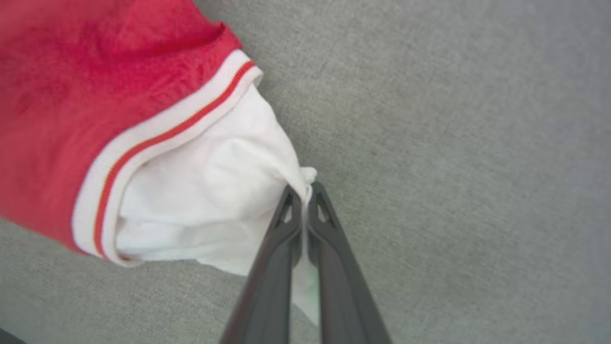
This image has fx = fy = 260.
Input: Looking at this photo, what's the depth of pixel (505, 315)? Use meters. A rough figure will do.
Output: 0.16 meters
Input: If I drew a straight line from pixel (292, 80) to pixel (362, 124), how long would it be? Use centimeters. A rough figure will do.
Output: 4 centimeters
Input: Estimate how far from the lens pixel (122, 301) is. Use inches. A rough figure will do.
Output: 6 inches
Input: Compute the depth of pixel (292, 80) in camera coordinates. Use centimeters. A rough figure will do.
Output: 14 centimeters
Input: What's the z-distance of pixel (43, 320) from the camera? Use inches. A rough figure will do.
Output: 6 inches
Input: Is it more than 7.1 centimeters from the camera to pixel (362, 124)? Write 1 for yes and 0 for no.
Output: 1
